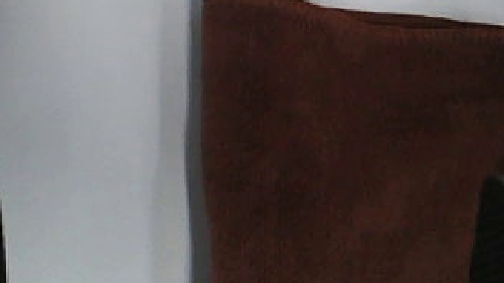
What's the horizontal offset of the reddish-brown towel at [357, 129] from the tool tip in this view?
right by 2 inches
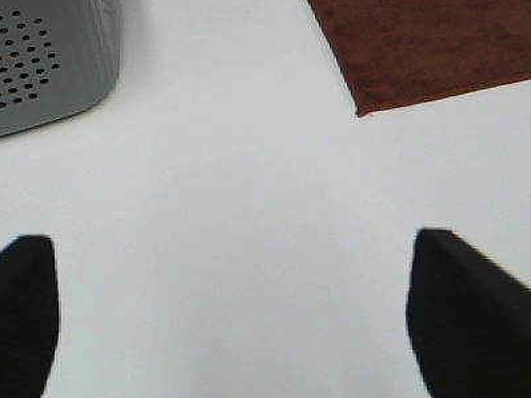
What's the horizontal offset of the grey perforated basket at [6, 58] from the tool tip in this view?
left by 5 inches
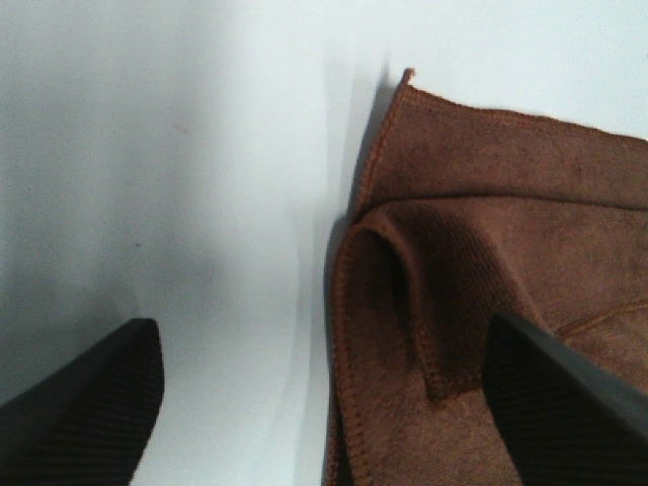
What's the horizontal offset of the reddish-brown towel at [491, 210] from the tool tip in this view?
right by 2 inches
